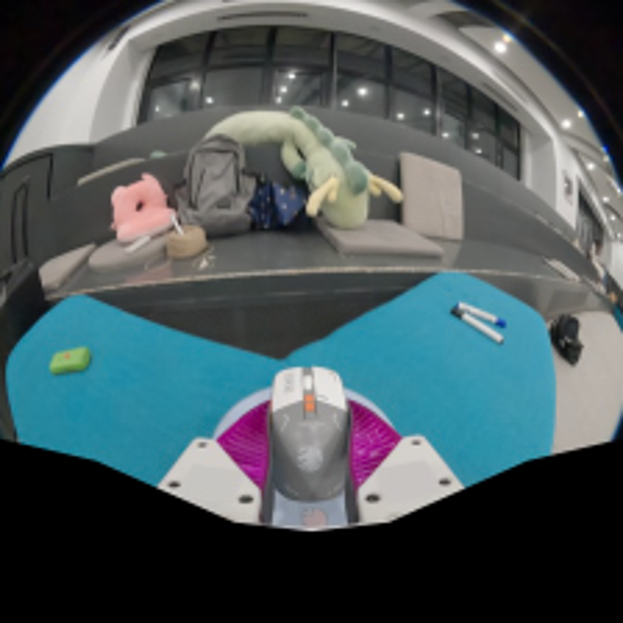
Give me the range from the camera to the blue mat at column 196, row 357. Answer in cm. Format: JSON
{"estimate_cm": 33.5}
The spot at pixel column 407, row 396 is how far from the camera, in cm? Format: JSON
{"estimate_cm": 29.3}
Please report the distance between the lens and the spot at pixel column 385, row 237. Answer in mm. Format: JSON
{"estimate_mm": 889}
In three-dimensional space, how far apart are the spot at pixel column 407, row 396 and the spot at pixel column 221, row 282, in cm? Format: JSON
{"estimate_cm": 50.4}
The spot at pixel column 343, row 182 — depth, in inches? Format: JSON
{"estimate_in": 30.8}
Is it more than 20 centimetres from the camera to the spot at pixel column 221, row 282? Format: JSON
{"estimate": true}
